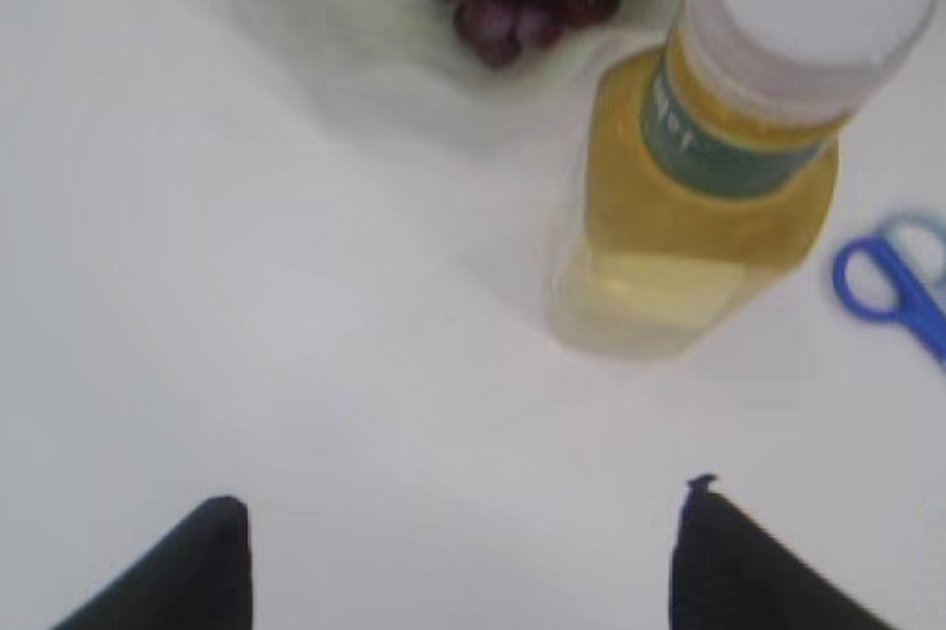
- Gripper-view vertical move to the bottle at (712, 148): up
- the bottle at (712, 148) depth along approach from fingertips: 3.1 inches
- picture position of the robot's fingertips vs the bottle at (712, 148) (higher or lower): lower
